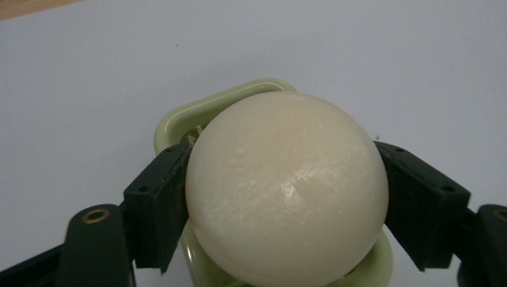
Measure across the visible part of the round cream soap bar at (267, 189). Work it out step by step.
Physical size ≈ 6.0 cm
Endpoints: (187, 189), (386, 189)
Size in the image = 386 − 187 = 199 px
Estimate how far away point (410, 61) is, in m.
0.20
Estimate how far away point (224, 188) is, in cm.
7.3
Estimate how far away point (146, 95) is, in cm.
18.9
